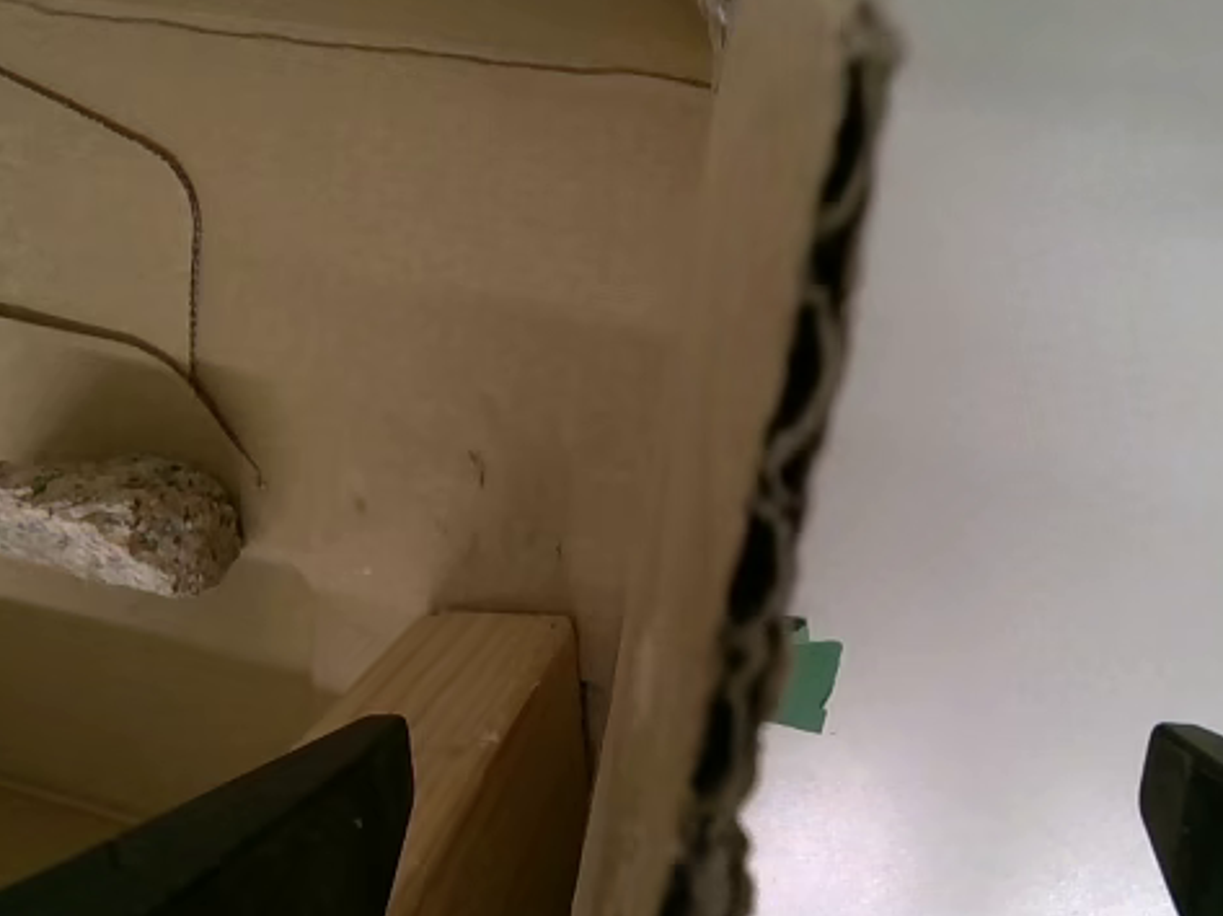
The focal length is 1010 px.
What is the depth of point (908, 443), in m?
0.205
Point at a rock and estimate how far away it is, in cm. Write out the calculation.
Pixel: (148, 523)
Edges: (86, 577), (109, 463)
Size in the image = sqrt((109 - 86)^2 + (577 - 463)^2) = 116 px
Real size: about 2.4 cm
Distance from the camera = focal length * real size / size in the image = 1010 * 2.4 / 116 = 20.9 cm
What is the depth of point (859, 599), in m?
0.216
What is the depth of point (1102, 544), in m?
0.203
